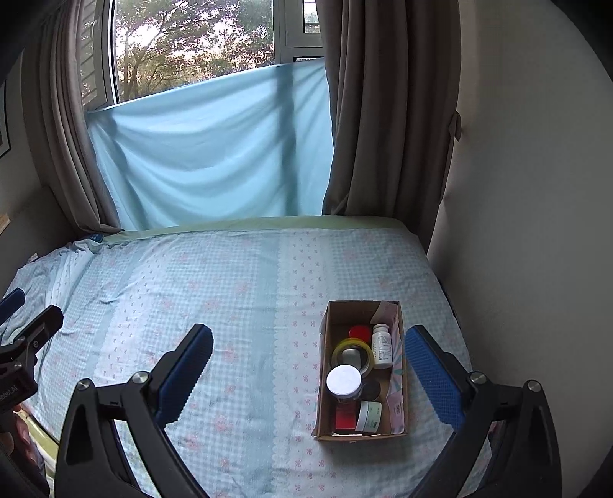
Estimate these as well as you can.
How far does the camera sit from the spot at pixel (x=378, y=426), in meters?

around 0.361 m

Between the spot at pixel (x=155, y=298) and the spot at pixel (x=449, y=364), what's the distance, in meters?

around 0.819 m

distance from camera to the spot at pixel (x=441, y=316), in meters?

around 0.591 m

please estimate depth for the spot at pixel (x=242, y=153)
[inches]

around 37.5 in

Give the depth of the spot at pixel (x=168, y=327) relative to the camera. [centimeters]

around 59.4 cm

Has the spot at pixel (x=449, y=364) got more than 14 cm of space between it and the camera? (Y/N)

N

